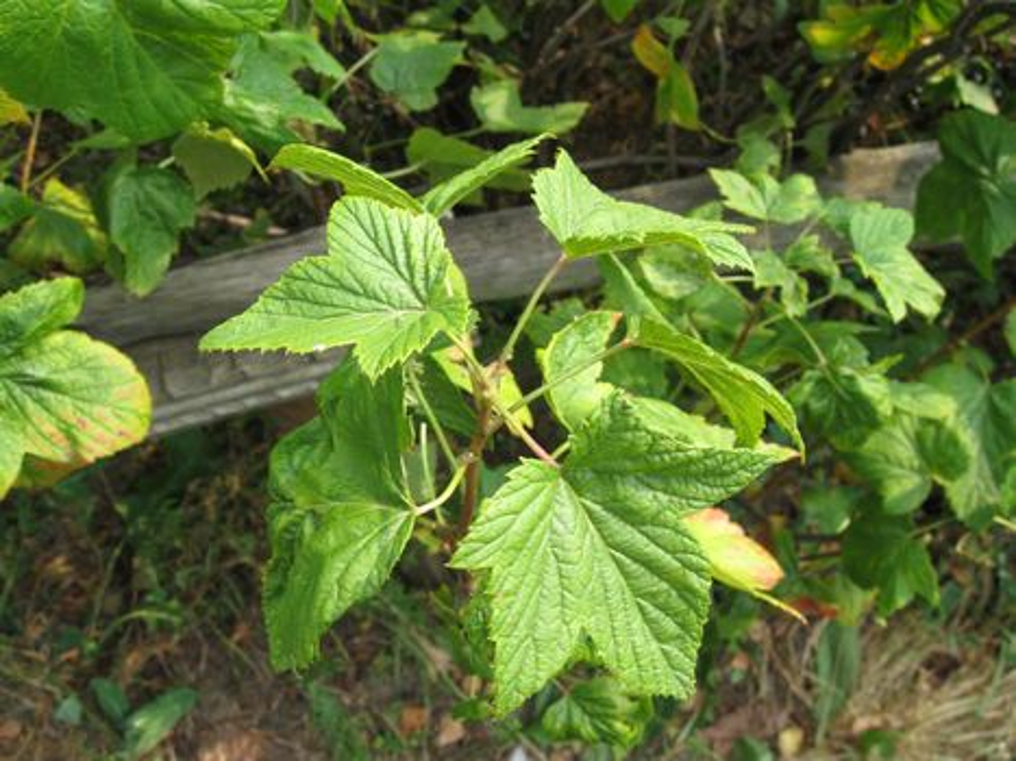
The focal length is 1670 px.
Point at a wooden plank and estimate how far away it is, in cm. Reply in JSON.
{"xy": [471, 242], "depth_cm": 86.2}
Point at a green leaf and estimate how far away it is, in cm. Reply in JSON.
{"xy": [603, 555], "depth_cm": 52.8}
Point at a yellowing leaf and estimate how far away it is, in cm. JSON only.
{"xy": [734, 551], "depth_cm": 63.1}
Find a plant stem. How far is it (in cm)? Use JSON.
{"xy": [571, 375], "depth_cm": 56.2}
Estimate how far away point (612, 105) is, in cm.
99.2
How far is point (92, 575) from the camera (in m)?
0.969
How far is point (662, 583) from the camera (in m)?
0.524
